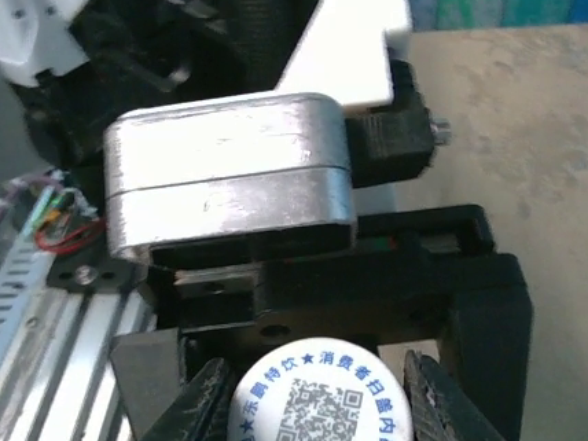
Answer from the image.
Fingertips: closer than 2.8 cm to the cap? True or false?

True.

